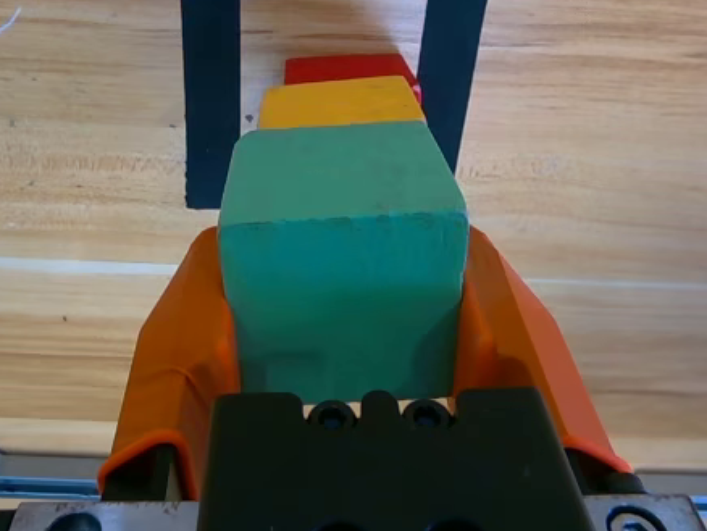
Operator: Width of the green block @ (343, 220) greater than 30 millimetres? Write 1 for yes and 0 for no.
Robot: 1
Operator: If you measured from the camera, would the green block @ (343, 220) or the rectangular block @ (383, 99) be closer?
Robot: The green block
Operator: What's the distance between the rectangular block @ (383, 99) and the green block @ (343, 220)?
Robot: 62 millimetres
